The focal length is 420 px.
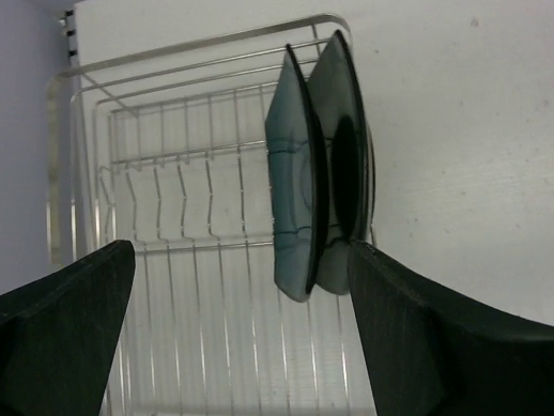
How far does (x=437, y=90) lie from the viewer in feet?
1.403

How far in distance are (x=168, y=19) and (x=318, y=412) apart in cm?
47.9

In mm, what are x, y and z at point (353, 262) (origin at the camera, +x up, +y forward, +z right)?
(-18, 137, 25)

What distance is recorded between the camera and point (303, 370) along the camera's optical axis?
442 mm

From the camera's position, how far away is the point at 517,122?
16.12 inches

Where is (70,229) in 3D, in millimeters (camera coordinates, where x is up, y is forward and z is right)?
(-27, 503, -257)

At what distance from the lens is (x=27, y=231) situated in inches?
17.89

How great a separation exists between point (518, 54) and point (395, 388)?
0.422m

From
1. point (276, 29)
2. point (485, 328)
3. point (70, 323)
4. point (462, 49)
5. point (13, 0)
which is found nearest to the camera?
point (485, 328)

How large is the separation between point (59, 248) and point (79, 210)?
0.173 ft

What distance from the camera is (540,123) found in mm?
405

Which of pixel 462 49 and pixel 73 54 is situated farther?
pixel 73 54

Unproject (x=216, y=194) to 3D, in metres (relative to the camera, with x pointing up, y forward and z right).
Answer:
(0.016, 0.472, -0.069)

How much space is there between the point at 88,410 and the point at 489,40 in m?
0.461

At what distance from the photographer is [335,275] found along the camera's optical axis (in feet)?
0.989

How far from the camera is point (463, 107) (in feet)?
1.382

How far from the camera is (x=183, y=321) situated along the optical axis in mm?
474

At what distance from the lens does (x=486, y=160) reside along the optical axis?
41.4 cm

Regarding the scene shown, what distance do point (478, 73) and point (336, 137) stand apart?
22.2cm

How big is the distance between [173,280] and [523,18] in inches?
17.85

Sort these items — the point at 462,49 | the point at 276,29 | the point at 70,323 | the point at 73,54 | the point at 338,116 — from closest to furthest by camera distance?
the point at 70,323 → the point at 338,116 → the point at 276,29 → the point at 462,49 → the point at 73,54

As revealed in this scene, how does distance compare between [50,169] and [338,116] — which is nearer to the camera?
[338,116]

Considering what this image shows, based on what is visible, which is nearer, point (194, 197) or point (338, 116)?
point (338, 116)
